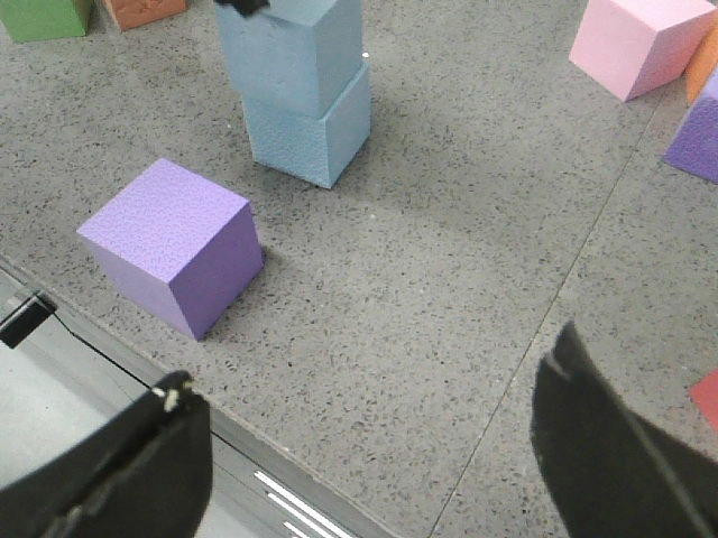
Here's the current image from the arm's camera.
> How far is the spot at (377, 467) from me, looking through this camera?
26.5 centimeters
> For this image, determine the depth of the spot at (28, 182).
37.1 centimeters
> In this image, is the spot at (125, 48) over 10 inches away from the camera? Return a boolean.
True
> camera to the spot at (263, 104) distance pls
33.3 centimeters
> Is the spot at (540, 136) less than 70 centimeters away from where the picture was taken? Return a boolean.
True
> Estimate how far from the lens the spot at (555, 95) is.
42.2 centimeters
